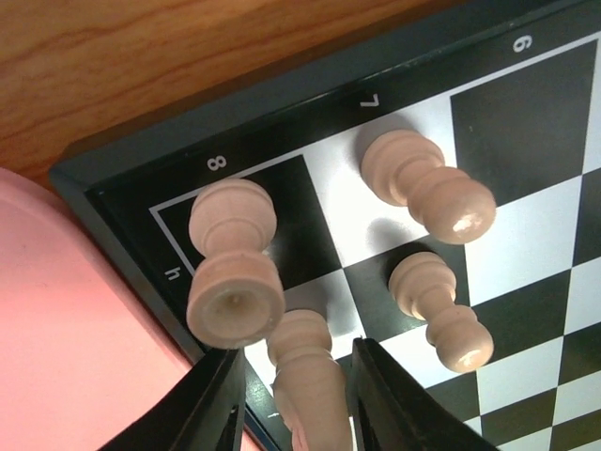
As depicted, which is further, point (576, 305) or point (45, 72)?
point (576, 305)

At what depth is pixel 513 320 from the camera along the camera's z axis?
4.48 inches

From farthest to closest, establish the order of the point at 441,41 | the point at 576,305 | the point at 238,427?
the point at 576,305 > the point at 238,427 > the point at 441,41

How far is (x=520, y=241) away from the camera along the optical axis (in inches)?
3.82

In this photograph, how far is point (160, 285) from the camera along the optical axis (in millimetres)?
84

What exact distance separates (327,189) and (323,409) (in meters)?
0.05

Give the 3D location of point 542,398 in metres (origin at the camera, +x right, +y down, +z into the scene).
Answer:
(0.096, 0.067, 0.143)

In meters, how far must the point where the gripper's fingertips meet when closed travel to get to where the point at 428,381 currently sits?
0.05

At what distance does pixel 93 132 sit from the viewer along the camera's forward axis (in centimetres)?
7.9

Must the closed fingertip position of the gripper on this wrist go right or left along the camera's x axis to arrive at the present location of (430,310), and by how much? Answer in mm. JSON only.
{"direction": "right", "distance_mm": 29}

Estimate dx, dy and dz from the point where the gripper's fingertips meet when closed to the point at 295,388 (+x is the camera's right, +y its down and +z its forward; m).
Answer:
(-0.001, 0.001, -0.015)

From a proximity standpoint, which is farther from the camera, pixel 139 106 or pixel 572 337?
pixel 572 337

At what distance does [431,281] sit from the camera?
86 millimetres

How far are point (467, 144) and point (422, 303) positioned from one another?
37 millimetres

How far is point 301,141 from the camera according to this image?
7.2 cm

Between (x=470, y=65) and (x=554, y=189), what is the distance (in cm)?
4.2

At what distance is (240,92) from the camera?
0.221 ft

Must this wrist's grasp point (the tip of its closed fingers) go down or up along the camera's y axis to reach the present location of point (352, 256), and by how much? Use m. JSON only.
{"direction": "up", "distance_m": 0.027}

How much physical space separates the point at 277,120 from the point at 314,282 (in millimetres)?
41

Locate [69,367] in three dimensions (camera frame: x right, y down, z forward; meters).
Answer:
(-0.068, 0.042, 0.108)

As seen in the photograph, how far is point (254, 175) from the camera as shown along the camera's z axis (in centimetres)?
7.4

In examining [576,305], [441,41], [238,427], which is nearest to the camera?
[441,41]

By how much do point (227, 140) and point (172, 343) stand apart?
58mm

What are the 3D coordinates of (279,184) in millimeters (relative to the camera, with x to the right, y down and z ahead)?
(-4, -9, 76)

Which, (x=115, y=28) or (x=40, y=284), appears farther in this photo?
(x=40, y=284)

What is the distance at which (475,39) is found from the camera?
0.07 meters

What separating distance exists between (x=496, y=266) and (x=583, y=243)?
0.03 metres
